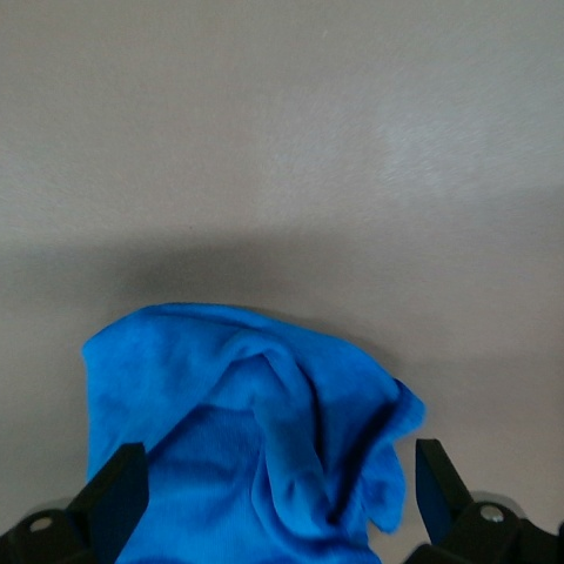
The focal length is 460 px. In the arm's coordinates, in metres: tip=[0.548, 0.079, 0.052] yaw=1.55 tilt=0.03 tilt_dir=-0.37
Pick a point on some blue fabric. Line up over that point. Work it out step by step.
Blue fabric: at (268, 422)
Where the gripper would land: (284, 428)
Offset right in the picture ≈ -0.006 m
Offset up in the picture ≈ 0.002 m
Picture right, in the arm's axes = (cos(yaw), sin(yaw)) = (cos(1.55), sin(1.55)) = (0.021, 1.000)
Picture up, in the arm's axes = (-sin(yaw), cos(yaw)) = (-1.000, 0.021)
Move = offset right × picture right + offset up × picture up = -0.006 × (0.021, 1.000) + 0.002 × (-1.000, 0.021) = (-0.002, -0.006) m
Goal = tip + move = (0.548, 0.079) + (-0.002, -0.006) = (0.546, 0.073) m
Distance to move = √((-0.002)² + (-0.006)²) = 0.006 m
Lined up before moving (within 0.02 m)? 0.006 < 0.02, so yes
